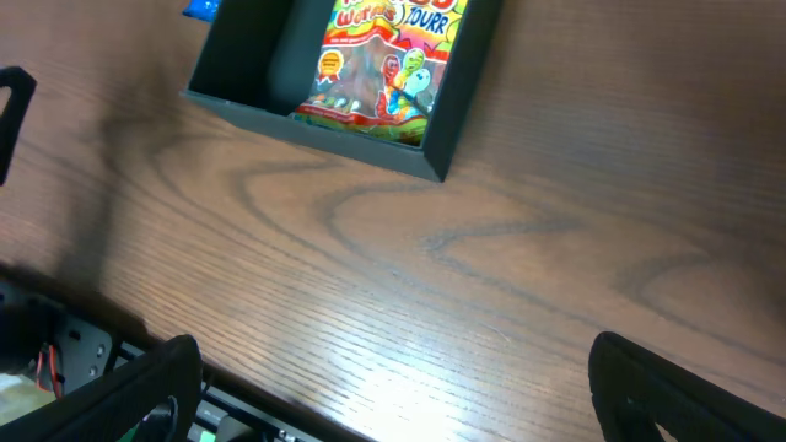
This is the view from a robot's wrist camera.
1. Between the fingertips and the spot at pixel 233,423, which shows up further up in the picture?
the fingertips
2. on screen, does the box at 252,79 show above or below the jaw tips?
above
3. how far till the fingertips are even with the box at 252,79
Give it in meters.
0.308
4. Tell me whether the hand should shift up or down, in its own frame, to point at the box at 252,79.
up
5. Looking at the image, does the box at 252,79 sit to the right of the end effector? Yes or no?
no
